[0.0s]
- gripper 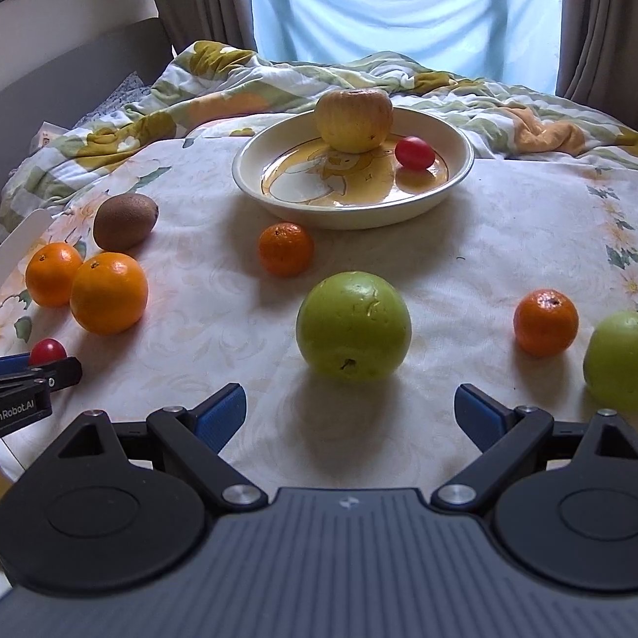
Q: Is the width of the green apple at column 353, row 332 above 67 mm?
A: No.
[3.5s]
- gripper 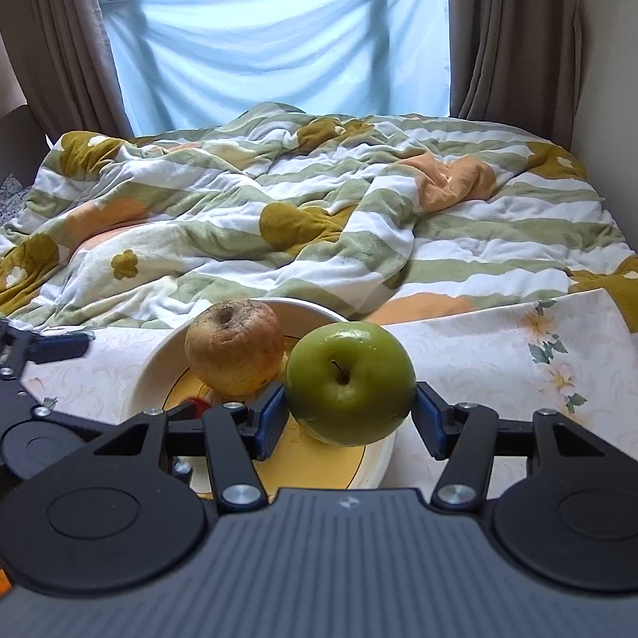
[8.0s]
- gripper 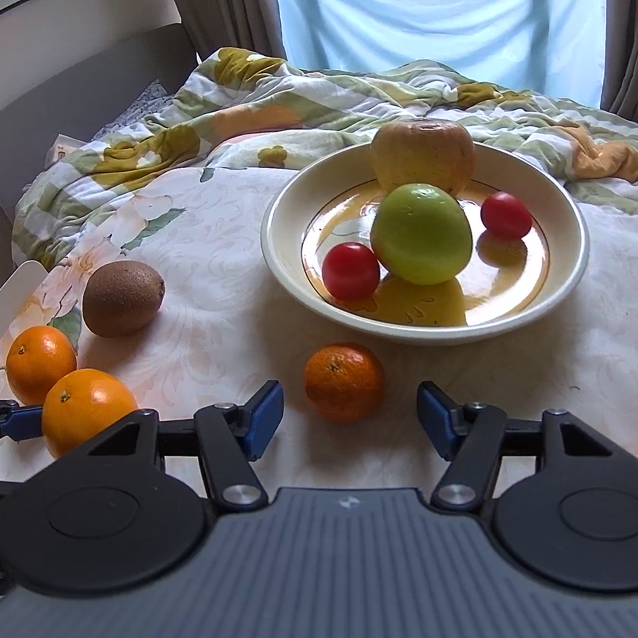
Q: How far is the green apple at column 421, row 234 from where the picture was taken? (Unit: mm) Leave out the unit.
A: 172
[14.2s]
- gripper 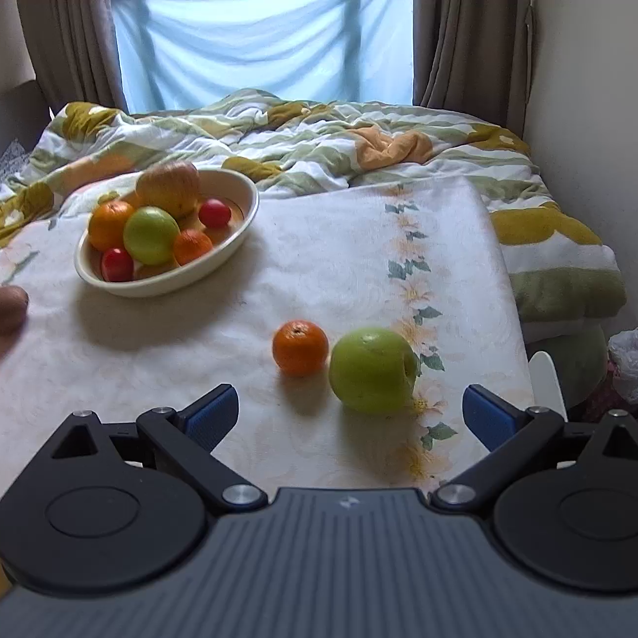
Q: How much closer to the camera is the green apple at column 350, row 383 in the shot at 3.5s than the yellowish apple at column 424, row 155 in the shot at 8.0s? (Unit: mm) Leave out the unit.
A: 93
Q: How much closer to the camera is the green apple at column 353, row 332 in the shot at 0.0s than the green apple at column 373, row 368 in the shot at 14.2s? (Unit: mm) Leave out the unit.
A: 41
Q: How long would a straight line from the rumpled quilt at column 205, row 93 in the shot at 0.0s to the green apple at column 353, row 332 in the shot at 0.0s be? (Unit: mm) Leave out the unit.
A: 1112
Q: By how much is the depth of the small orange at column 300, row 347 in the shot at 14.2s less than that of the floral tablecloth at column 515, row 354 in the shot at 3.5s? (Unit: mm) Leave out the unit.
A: 53
